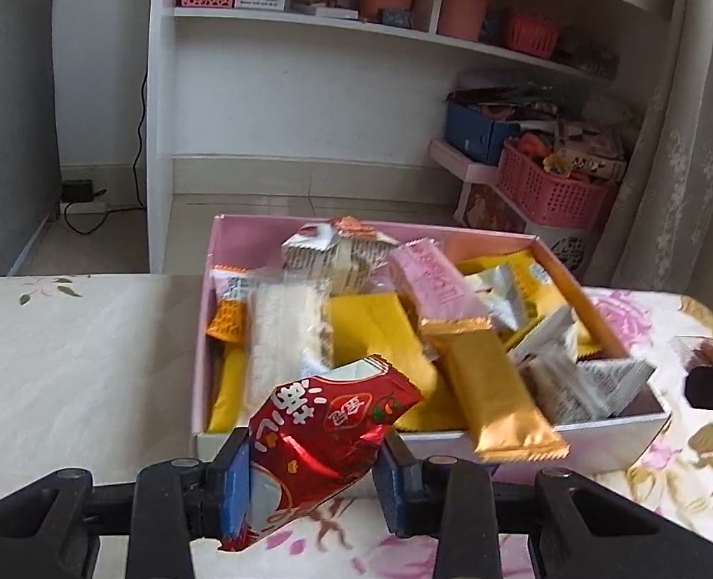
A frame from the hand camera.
Checking the pink snack box near 584,448 against the red foil snack packet near 320,448, the farther from the camera turns out to be the pink snack box.
The z-distance from the camera to the spot at 221,379 is 25.9 centimeters.
Between the red foil snack packet near 320,448 and the pink snack box near 584,448, the distance is 17.5 centimeters.
The range from the camera to the spot at 552,320 is 30.5 centimeters.
Comparing the spot at 696,29 with the spot at 482,49, the object at greater depth is the spot at 482,49.
Between the spot at 238,205 and the spot at 76,143, the greater distance from the camera belongs to the spot at 238,205.
